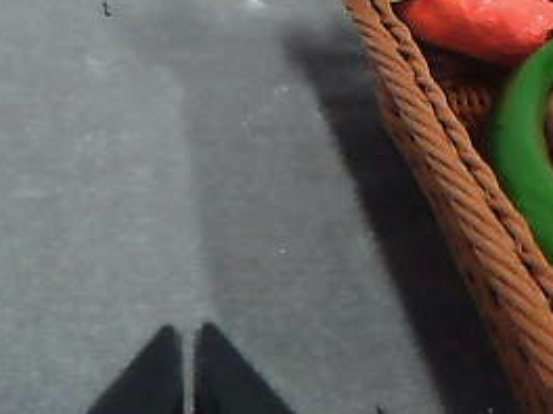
Prompt: pixel [70, 1] further from lens than pixel [300, 258]
Options: Yes | No
Response: Yes

Prompt: Pixel [403, 362] to pixel [455, 162], how far?
Options: 3.7 cm | 6.8 cm | 12.4 cm | 2.0 cm
Response: 6.8 cm

Prompt: Work out how far pixel [455, 162] is from the camera's viewpoint.
Options: 53.4 cm | 28.3 cm
Response: 28.3 cm

Prompt: What's the camera depth reading for pixel [344, 306]?
Options: 184.9 cm | 58.1 cm | 103.6 cm | 32.5 cm
Response: 32.5 cm

